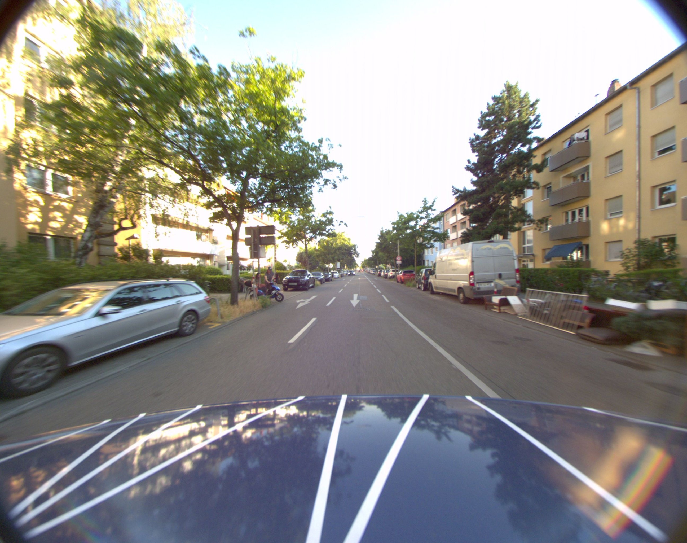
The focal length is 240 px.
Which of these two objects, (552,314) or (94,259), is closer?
(552,314)

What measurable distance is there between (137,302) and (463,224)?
4189cm

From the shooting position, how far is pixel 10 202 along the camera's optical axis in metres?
8.19

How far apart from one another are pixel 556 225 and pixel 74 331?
27249 millimetres

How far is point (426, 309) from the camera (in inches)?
398

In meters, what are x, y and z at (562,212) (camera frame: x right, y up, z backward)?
(17.30, 4.87, -19.20)

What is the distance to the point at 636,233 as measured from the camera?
13955 millimetres

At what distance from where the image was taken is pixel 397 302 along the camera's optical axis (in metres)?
12.2

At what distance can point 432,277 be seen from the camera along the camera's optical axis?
1446 centimetres

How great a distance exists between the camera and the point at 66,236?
1134cm

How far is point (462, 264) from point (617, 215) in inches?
534

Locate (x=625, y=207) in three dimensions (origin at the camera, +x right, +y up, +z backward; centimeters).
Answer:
(1695, 401, -1458)

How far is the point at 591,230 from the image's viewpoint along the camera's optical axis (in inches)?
659

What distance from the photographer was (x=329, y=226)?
25044 mm

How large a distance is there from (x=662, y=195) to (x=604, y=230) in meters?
2.85

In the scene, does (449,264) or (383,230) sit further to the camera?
(383,230)

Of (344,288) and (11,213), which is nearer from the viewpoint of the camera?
(11,213)

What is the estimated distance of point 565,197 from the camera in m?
17.8

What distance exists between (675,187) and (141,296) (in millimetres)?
22824

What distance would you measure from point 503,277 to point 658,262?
11.0 m

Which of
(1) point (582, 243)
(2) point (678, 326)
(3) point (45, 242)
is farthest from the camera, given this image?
(1) point (582, 243)

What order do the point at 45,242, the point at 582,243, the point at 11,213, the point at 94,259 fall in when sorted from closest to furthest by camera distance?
the point at 11,213 < the point at 45,242 < the point at 94,259 < the point at 582,243

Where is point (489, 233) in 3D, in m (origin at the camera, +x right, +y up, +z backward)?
(10.52, 2.94, -17.51)
